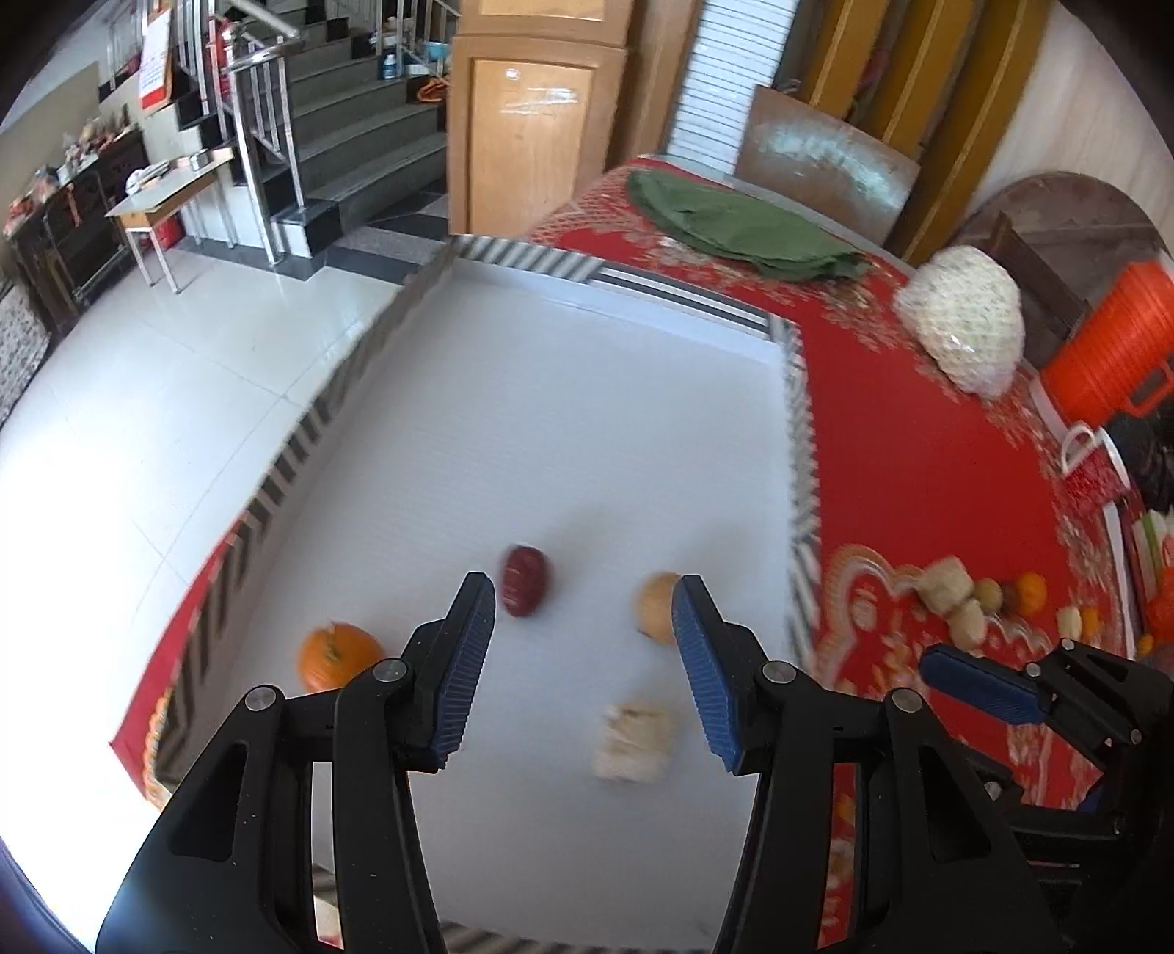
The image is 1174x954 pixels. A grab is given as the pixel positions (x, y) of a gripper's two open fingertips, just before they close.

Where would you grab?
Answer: [[561, 732], [679, 747]]

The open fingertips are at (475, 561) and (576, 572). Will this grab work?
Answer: Yes

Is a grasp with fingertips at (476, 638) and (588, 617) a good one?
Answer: No

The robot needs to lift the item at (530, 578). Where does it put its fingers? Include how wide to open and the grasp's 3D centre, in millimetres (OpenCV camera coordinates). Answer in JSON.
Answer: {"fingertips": [[475, 582], [572, 592]], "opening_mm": 39, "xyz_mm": [-23, 43, 174]}

